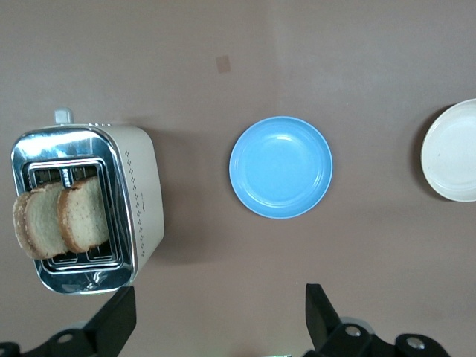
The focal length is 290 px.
What's the minimum gripper opening that fits around the blue plate in cm? Roughly is fine. Write numbers in words. Answer: Twenty centimetres.
From this photo, how wide is the slice near [82, 216] in cm? Roughly is fine. Write numbers in words. Answer: Seven centimetres.
What is the longest measurement of the slice near [82, 216] in cm? Roughly is fine. Write numbers in words. Answer: Ten centimetres.
What's the depth of the cream-and-chrome toaster in this frame in cm? Roughly is fine. Write numbers in words. Answer: Thirty-nine centimetres.
Now determine: the blue plate or the slice near [82, 216], which is farther from the camera? Answer: The blue plate.
